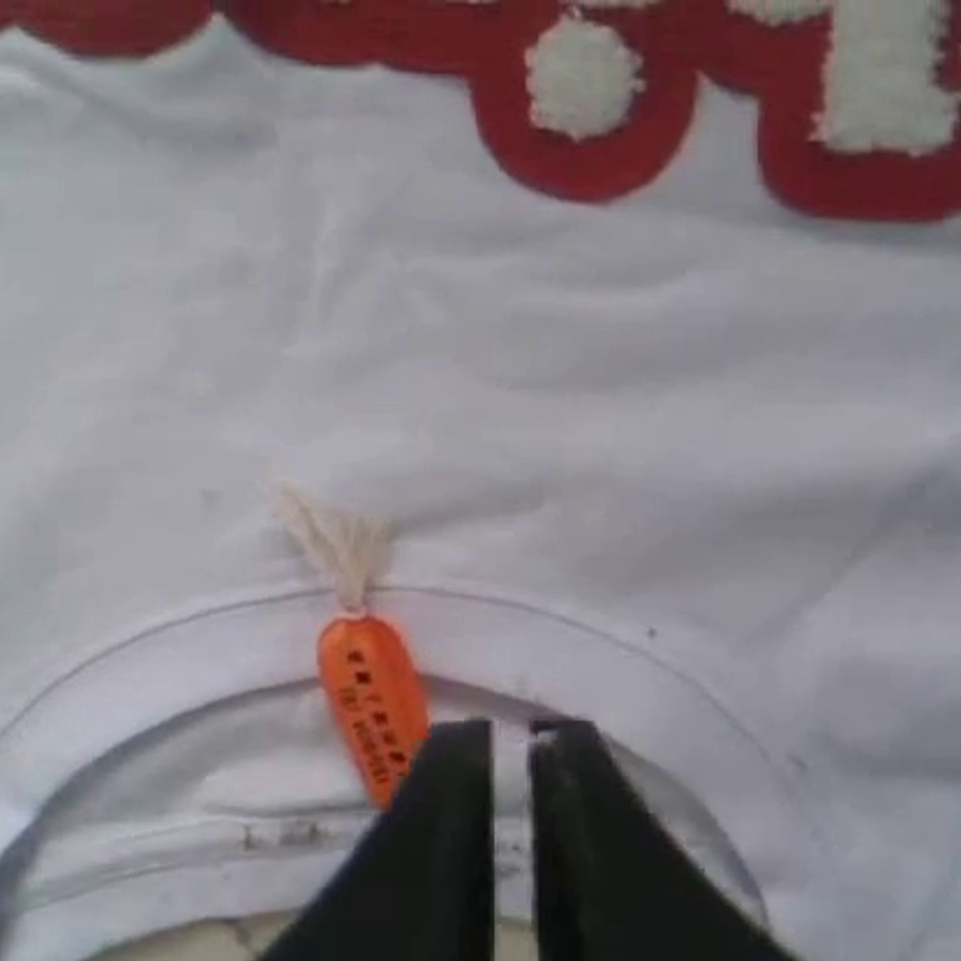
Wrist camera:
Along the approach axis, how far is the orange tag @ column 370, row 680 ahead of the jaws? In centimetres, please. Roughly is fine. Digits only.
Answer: 10
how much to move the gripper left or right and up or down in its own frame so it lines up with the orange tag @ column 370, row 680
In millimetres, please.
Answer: 28 left / 43 down
